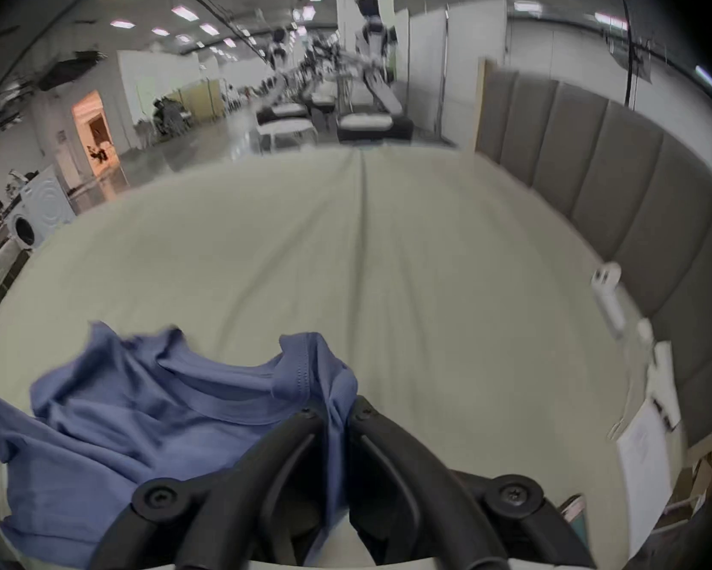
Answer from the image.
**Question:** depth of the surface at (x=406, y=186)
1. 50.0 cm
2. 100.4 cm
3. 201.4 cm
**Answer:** 1.

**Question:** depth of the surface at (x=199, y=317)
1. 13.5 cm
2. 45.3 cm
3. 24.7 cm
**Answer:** 3.

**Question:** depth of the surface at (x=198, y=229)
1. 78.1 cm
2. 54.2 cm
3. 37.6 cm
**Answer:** 3.

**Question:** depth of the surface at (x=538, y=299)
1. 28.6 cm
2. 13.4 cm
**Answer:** 1.

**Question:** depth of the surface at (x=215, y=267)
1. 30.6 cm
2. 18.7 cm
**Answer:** 1.

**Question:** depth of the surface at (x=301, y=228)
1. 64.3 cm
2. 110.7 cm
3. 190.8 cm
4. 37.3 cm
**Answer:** 4.

